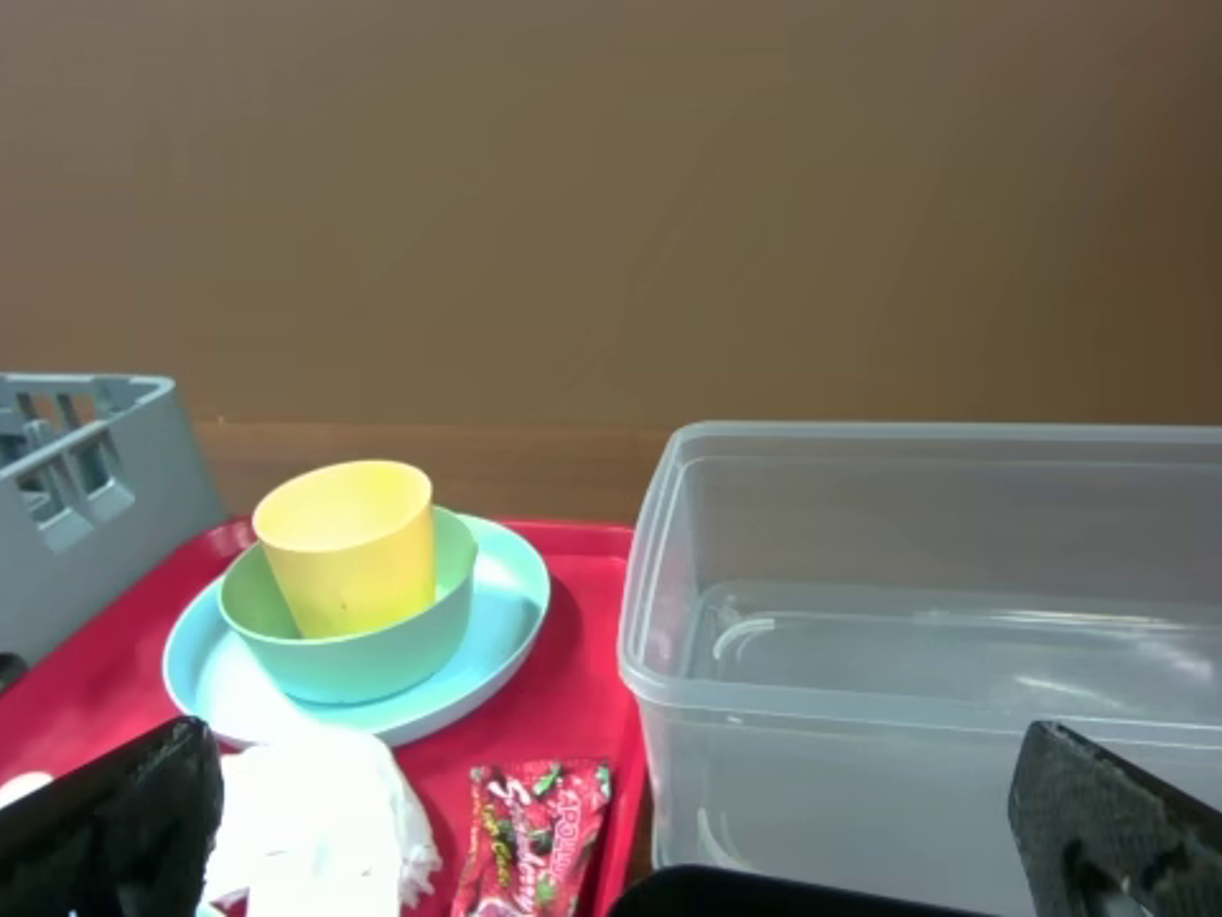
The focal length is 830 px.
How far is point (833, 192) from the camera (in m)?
0.54
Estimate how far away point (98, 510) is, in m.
0.43
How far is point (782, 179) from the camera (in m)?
0.55
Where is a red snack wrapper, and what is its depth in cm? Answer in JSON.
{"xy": [540, 801], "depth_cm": 30.8}
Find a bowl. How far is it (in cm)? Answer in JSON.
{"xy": [360, 666], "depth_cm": 34.1}
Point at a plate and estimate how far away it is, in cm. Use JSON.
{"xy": [225, 691], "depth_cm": 37.9}
